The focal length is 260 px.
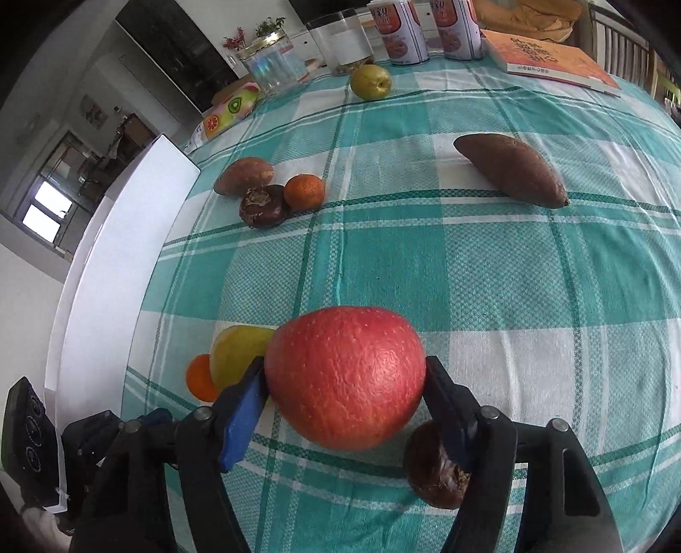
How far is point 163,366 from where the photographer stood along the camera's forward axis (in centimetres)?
20.8

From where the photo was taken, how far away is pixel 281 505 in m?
0.12

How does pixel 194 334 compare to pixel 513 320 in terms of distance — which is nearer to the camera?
pixel 513 320

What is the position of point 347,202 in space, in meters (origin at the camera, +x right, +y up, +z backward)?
(0.003, 0.069, -0.192)

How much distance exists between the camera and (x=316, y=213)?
0.654 feet

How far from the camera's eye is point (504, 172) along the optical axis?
0.428ft

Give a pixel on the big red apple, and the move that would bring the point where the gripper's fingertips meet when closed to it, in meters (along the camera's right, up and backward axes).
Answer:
[344, 378], offset (-0.001, 0.009, 0.049)

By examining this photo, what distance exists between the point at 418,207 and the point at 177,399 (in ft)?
0.83

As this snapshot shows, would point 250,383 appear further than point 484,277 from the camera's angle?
No

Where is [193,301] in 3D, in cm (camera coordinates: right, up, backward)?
(-14.5, -0.8, -22.1)

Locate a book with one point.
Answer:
(553, 59)

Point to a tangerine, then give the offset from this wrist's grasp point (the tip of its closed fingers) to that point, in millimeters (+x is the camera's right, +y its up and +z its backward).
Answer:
[304, 191], offset (-31, 113, -56)

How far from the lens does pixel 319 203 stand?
19.7 cm

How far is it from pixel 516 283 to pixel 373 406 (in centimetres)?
10.8

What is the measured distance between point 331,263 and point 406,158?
0.360 feet

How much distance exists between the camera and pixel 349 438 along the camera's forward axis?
0.08 m

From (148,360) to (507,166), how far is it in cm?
36.4

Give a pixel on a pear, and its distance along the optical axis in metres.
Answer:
(370, 81), 0.218 metres

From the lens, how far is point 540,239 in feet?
0.42

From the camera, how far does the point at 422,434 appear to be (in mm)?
97

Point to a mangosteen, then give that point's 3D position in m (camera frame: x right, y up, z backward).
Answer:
(261,206), at (-0.067, 0.070, -0.199)

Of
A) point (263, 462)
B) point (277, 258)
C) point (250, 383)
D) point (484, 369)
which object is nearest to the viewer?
point (250, 383)
